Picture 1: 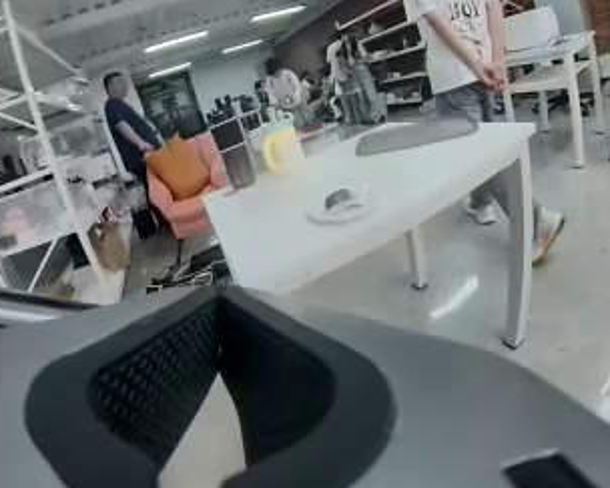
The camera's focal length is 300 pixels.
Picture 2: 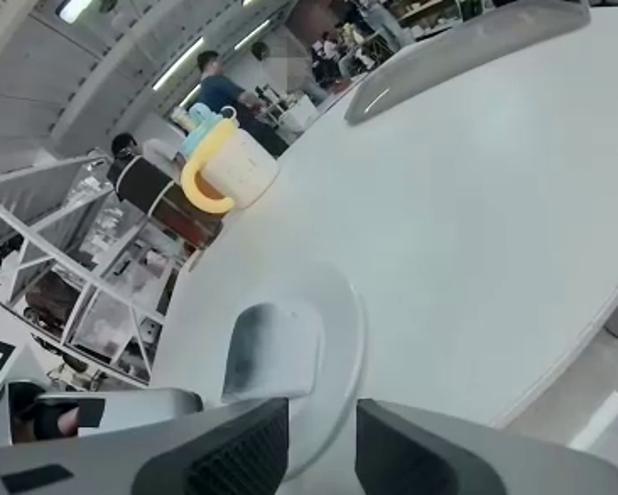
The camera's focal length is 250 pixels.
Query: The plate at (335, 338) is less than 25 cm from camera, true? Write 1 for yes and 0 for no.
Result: 1
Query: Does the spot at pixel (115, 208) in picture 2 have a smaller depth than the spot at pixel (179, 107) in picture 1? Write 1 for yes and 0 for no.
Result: 1
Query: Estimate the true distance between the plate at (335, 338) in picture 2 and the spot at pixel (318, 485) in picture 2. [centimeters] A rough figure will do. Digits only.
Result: 8
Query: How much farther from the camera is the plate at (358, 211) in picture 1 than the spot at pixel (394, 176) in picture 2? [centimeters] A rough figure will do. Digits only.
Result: 38
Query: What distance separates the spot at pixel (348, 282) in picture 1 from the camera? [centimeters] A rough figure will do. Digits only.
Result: 168
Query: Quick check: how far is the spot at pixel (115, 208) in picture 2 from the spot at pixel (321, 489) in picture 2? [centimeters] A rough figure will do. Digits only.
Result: 252
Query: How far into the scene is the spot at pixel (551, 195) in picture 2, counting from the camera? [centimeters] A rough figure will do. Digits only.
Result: 10
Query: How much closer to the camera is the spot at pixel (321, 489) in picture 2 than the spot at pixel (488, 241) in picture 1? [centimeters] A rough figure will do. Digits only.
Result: 151
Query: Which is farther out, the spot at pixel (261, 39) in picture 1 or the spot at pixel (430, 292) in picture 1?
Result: spot at pixel (261, 39) in picture 1
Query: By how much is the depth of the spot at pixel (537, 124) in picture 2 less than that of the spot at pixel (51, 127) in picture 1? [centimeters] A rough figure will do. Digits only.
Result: 161
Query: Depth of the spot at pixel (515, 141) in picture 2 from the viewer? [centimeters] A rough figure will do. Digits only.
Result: 14
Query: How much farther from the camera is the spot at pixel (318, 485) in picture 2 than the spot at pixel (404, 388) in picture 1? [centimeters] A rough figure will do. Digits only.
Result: 3
